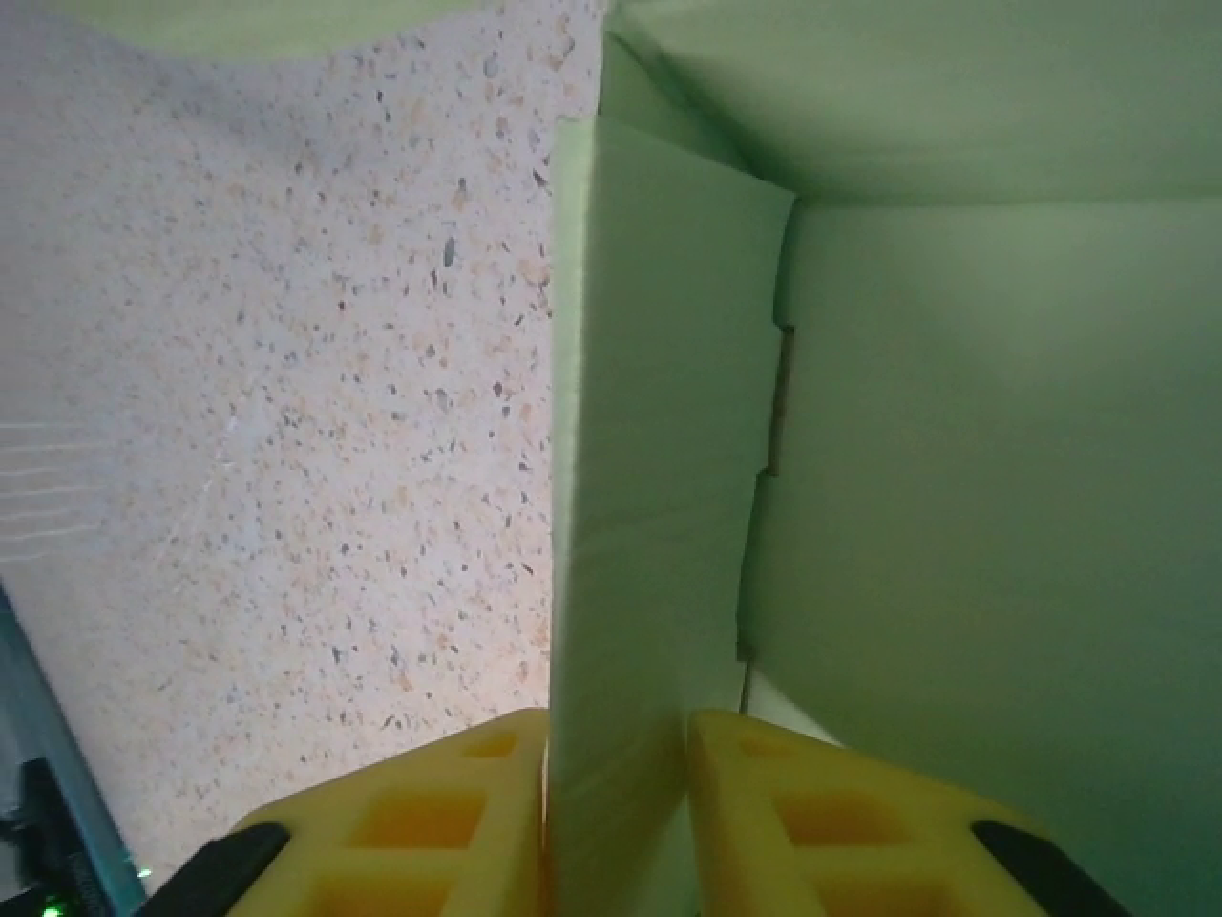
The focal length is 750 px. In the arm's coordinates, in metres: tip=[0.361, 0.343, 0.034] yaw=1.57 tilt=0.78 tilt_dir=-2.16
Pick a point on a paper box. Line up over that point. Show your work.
Paper box: at (621, 478)
Spot straight below the gripper: (721, 693)
Offset right in the image ≈ 0.012 m (measured in the arm's xy plane; from this camera angle, the point appears left of the landing spot)
Offset up in the image ≈ 0.035 m
Image right, in the arm's axes = (cos(yaw), sin(yaw)) = (cos(1.57), sin(1.57)) = (0.001, 1.000)
Image up, in the arm's axes = (-sin(yaw), cos(yaw)) = (-1.000, 0.001)
Move = offset right * image right + offset up * image up = 0.012 * (0.001, 1.000) + 0.035 * (-1.000, 0.001) = (-0.035, 0.012) m
Goal = tip + move = (0.361, 0.343) + (-0.035, 0.012) = (0.326, 0.355) m
Distance to move = sqrt((-0.035)^2 + 0.012^2) = 0.037 m
Lined up already (within 0.02 m)? 0.037 >= 0.02, so no
